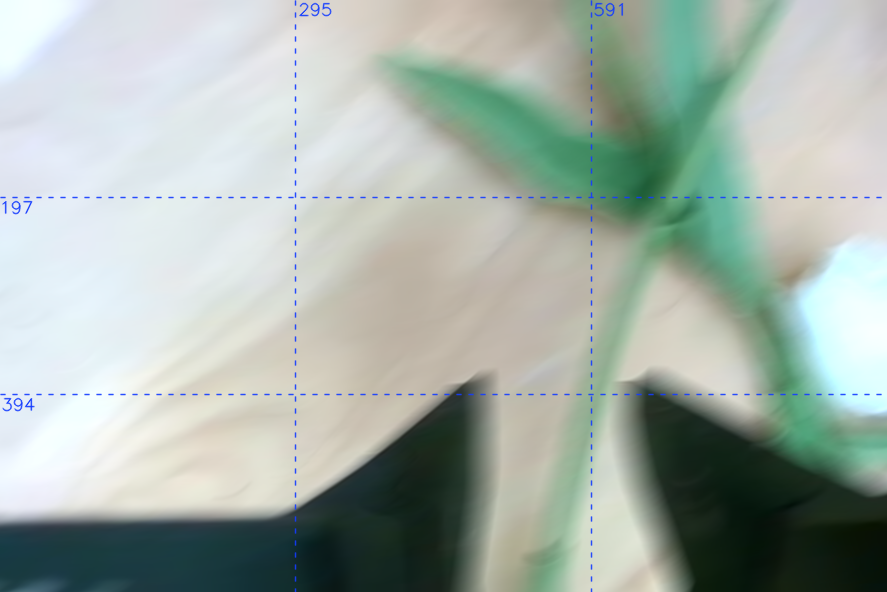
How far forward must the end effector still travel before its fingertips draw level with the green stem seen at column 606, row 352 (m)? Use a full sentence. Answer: The approach depth from the fingertips to the green stem seen at column 606, row 352 is about 0.025 m.
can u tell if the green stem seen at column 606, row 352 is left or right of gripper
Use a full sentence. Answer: Relative to the end effector, the green stem seen at column 606, row 352 falls on the right.
